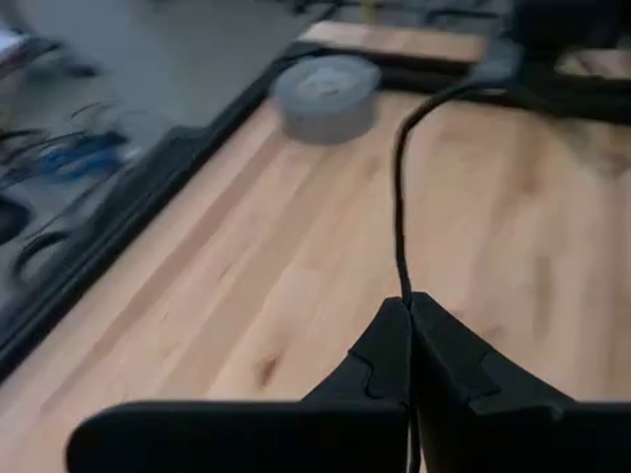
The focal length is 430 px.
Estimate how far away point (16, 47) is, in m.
2.11
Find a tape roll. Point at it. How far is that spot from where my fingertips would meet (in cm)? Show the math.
Where the fingertips would meet: pixel (404, 320), depth: about 11.0 cm
Tape roll: pixel (324, 88), depth: about 56.2 cm
Ahead = object depth - fingertip depth = 56.2 - 11.0 = 45.2 cm
Right of the fingertips: about -6.2 cm
Down from the fingertips: about -22.2 cm
Straight-line distance = sqrt(ahead^2 + right^2 + down^2) = sqrt(45.2^2 + (-6.2)^2 + (-22.2)^2) = 50.7 cm
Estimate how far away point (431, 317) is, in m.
0.09
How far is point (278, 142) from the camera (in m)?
0.57
